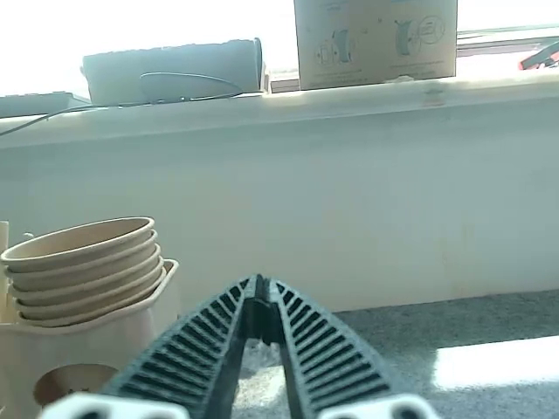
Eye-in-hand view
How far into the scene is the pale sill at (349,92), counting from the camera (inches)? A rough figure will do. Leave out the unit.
17

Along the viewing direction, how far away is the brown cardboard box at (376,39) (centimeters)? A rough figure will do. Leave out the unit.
47

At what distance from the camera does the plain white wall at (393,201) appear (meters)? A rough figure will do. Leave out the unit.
0.48

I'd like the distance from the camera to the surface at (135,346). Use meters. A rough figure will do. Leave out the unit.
0.19

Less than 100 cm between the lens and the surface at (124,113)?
Yes.

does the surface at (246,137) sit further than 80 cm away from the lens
No.

